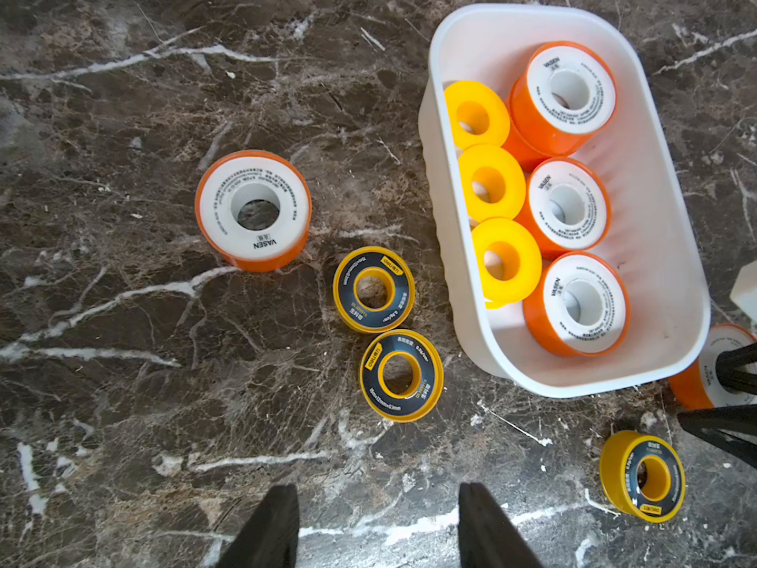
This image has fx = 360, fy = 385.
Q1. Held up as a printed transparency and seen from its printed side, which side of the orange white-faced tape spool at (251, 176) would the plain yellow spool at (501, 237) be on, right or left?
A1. Right.

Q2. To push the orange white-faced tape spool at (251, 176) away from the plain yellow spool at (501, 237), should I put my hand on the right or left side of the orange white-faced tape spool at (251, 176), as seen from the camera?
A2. Right.

